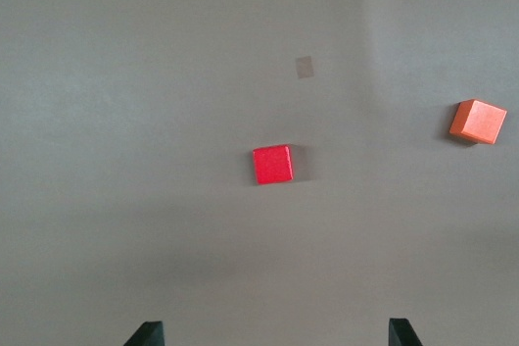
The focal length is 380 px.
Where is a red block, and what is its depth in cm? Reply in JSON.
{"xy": [272, 160], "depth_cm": 52.8}
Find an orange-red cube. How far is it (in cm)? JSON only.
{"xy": [479, 120], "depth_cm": 51.3}
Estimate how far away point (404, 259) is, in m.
0.590
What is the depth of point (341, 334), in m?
0.609
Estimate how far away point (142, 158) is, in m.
0.573
